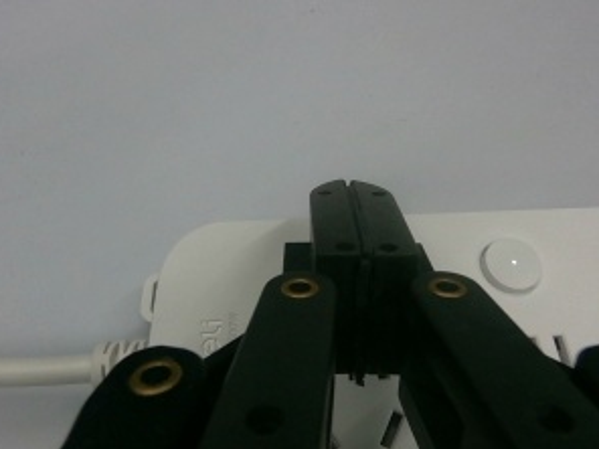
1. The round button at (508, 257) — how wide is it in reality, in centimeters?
1.4 centimeters
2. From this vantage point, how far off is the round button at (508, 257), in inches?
4.4 inches
